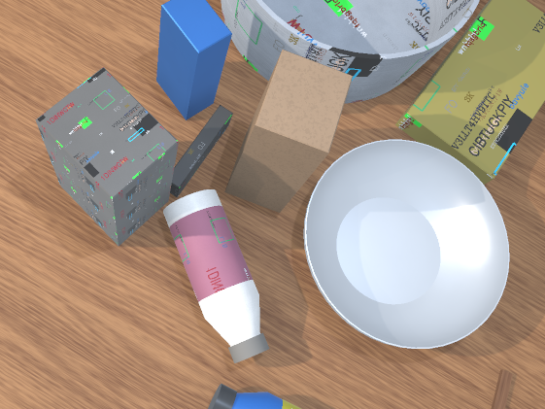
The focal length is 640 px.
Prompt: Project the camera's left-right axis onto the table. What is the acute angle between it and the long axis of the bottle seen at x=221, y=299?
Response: roughly 66°

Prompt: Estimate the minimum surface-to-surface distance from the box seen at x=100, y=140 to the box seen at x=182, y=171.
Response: roughly 0.2 in

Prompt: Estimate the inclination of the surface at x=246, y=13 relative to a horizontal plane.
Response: roughly 87°

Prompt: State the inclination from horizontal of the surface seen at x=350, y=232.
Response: roughly 0°

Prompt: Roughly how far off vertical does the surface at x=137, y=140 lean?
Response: roughly 90°

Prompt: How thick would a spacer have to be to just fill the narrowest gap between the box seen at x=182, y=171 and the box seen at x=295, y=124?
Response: roughly 0.7 in

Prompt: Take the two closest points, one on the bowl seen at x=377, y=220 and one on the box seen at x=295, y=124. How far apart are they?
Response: roughly 0.6 in

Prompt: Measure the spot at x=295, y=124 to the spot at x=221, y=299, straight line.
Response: roughly 6.1 in

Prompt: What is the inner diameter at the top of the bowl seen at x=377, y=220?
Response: roughly 6.8 in

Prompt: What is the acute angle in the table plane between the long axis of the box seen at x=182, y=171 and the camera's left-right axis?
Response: roughly 59°

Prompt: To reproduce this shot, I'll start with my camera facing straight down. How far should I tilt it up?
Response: roughly 20°

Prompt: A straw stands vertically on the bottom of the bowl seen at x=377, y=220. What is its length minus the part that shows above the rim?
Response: roughly 1.7 in

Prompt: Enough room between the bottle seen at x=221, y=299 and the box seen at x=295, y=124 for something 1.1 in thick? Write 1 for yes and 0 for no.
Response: 0

